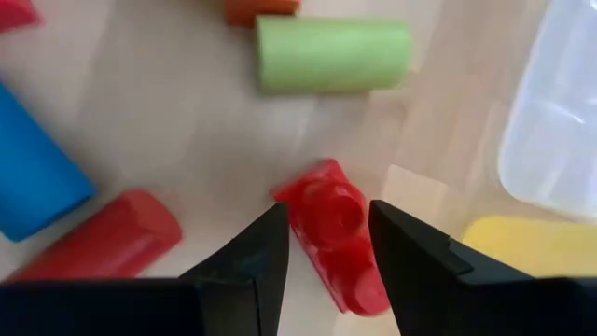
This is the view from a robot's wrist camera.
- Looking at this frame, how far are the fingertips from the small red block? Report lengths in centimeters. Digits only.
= 1.2
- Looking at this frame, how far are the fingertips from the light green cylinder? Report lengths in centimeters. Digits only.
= 6.3
